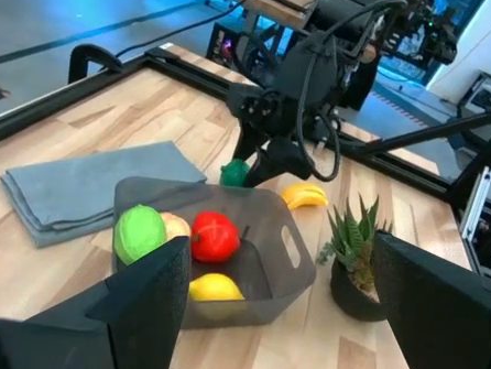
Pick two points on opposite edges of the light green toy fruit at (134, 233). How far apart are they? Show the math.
Actual size ≈ 5.1 cm
Edge pixels: (114, 246), (161, 217)
Size in the image = √((161 - 114)² + (246 - 217)²) = 55 px
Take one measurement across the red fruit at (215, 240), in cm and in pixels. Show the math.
Actual size ≈ 5.5 cm
Edge pixels: (215, 213), (215, 261)
Size in the image = 261 - 213 = 48 px
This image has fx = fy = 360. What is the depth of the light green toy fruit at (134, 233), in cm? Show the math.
Distance = focal length × actual size / size in the image = 360 × 5.1 / 55 = 33.4 cm
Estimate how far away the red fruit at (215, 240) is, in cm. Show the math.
Distance = focal length × actual size / size in the image = 360 × 5.5 / 48 = 41.2 cm
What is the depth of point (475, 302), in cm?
6.3
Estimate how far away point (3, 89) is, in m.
1.992
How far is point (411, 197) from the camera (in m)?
0.729
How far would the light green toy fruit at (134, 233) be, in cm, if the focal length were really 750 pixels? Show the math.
Distance = focal length × actual size / size in the image = 750 × 5.1 / 55 = 69.5 cm
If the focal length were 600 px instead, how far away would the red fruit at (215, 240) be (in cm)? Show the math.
Distance = focal length × actual size / size in the image = 600 × 5.5 / 48 = 68.8 cm
